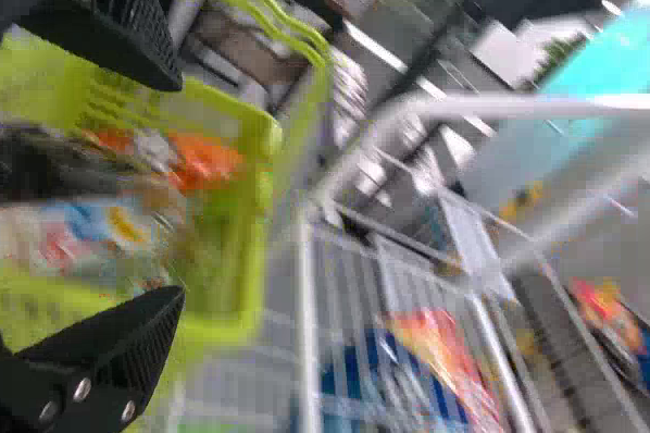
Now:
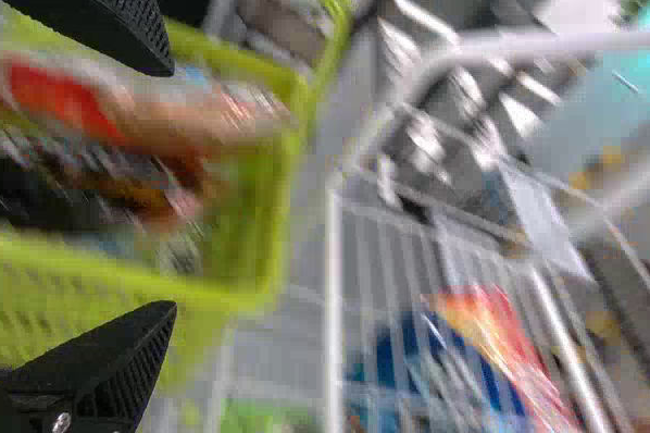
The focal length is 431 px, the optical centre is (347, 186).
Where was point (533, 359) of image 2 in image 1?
[473, 374]
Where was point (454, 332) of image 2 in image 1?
[408, 350]
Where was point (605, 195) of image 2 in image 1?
[536, 229]
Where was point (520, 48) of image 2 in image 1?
[474, 108]
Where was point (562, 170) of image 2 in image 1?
[495, 200]
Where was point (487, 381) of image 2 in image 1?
[436, 393]
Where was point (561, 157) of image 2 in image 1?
[494, 188]
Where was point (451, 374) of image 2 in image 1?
[403, 388]
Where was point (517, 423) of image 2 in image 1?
[461, 430]
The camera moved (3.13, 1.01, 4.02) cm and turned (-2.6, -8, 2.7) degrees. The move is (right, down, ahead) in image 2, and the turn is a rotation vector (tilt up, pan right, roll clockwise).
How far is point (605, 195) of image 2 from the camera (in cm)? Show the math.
Match in image 1: (536, 229)
Lens distortion: small
With the camera's turn undone = (536, 229) rotated by (2.6, 8, -2.7) degrees = (614, 201)
Parallax in x = 614 - 605 = 9 px, too small to triangulate
Depth ~ 42.4 cm
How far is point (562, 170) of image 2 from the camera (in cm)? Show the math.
Match in image 1: (495, 200)
Lens distortion: small
With the camera's turn undone = (495, 200) rotated by (2.6, 8, -2.7) degrees = (566, 172)
Parallax in x = 566 - 562 = 4 px, too small to triangulate
Depth ~ 199.8 cm
